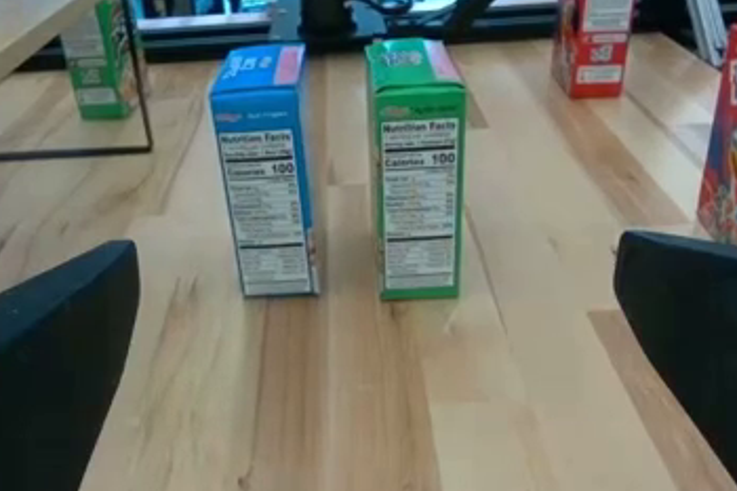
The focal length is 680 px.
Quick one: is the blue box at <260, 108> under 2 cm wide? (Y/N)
N
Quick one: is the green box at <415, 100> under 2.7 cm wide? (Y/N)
N
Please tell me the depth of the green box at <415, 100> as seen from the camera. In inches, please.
12.8 in
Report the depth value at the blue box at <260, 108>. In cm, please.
33.7 cm
